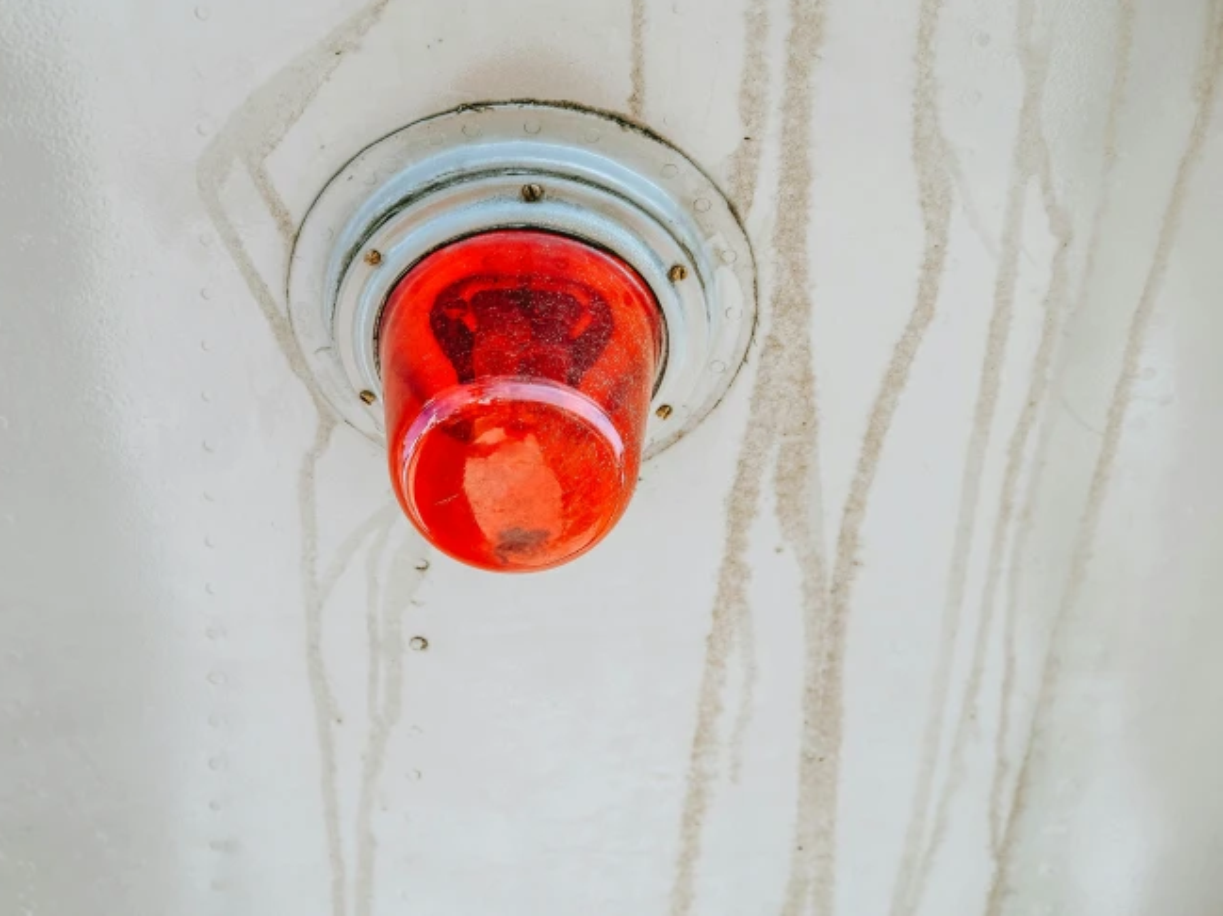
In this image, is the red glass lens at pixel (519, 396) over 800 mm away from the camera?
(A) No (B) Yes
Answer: A
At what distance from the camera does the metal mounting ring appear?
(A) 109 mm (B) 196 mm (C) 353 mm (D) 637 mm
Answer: D
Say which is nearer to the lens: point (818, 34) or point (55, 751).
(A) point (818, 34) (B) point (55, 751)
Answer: A
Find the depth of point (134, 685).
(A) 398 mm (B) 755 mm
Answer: B
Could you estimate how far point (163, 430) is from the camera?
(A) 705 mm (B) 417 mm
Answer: A
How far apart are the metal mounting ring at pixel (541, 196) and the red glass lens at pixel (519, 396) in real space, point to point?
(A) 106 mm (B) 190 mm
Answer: A
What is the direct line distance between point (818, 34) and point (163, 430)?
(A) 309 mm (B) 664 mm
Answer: A
